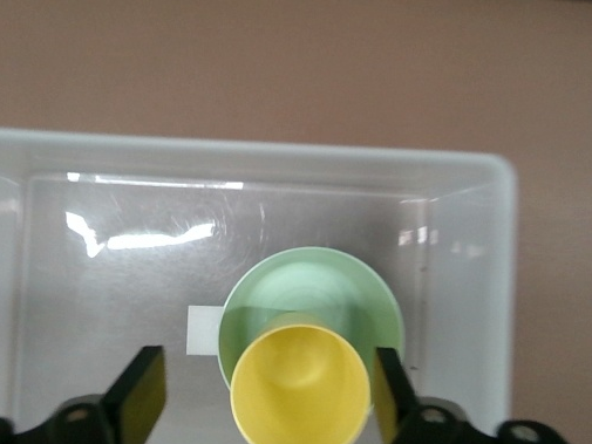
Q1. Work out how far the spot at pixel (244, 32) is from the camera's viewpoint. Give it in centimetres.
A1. 33.6 centimetres

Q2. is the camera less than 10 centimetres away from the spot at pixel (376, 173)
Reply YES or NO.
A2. NO

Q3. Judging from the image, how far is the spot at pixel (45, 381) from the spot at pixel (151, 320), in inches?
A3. 3.4 inches

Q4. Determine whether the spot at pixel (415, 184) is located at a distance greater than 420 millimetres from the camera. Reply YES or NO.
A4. NO

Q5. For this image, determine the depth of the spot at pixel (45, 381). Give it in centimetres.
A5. 32.4 centimetres

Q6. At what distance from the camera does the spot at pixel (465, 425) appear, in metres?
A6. 0.109 metres

